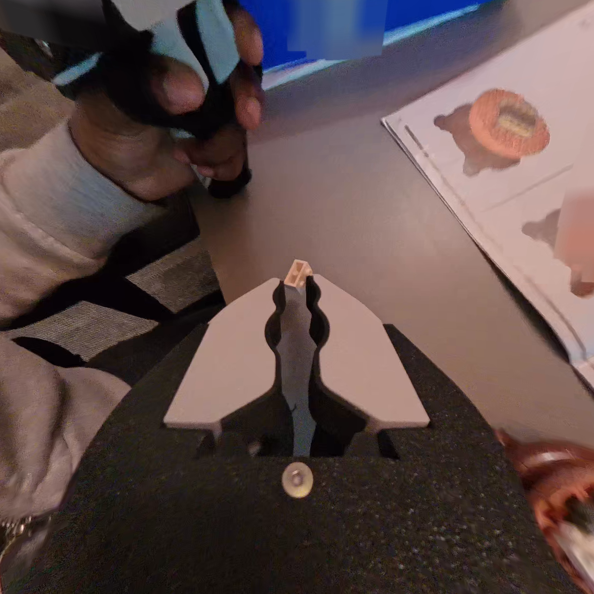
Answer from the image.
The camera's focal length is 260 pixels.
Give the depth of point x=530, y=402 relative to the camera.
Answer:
13.9 cm
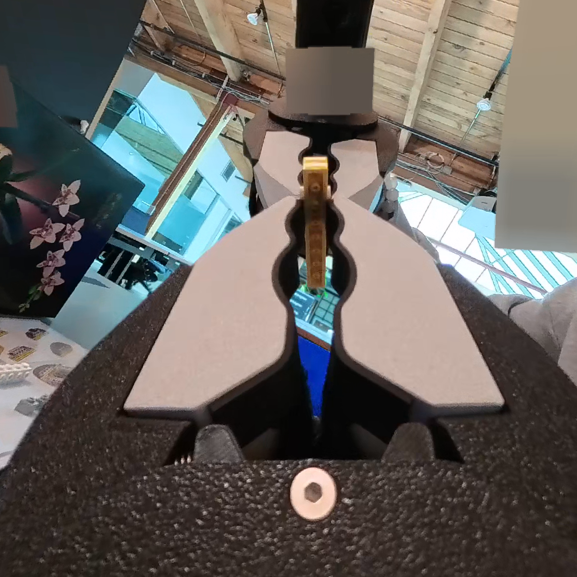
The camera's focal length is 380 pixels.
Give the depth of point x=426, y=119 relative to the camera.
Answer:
404.7 cm
